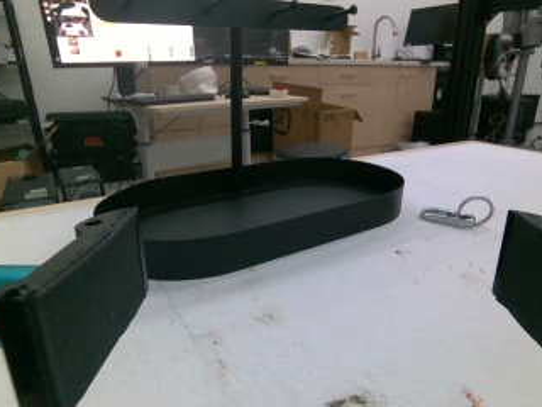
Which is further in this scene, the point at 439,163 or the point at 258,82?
the point at 258,82

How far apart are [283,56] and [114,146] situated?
1362mm

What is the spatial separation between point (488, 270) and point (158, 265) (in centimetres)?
23.0

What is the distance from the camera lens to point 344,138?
245.0 centimetres

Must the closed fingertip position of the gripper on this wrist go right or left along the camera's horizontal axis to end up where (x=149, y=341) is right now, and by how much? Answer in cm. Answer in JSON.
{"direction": "left", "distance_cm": 7.7}

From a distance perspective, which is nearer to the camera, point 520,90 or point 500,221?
point 500,221

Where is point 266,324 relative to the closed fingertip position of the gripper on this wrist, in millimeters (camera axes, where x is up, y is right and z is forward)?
(-61, -16, 94)

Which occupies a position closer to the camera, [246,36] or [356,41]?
[246,36]

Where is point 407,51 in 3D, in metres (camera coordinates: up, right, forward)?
(1.434, 1.290, 3.421)

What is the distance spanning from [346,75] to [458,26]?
1655 mm

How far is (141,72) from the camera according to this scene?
5.576 feet

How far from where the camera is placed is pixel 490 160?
1.843 feet

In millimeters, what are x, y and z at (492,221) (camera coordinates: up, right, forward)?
(-17, 210, 341)

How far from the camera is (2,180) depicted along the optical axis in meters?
2.031

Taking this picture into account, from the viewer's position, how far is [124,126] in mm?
2550

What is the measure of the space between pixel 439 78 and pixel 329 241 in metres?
3.677

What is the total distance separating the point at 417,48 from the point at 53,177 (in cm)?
326.2

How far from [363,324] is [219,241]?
0.105 metres

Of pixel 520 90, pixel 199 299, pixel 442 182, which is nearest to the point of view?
pixel 199 299

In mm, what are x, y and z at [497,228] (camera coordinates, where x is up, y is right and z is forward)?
(-22, 204, 324)

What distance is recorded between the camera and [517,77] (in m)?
3.071

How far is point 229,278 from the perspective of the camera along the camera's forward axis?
0.253 metres

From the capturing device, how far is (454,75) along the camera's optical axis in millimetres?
1392

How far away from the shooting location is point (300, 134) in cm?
249.6

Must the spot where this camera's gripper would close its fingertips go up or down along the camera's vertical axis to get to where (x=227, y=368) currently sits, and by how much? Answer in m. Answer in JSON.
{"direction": "down", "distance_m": 0.072}

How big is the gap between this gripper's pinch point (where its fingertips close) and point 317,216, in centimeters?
17.3

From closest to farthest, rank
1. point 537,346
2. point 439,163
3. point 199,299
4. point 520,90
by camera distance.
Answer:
point 537,346 < point 199,299 < point 439,163 < point 520,90
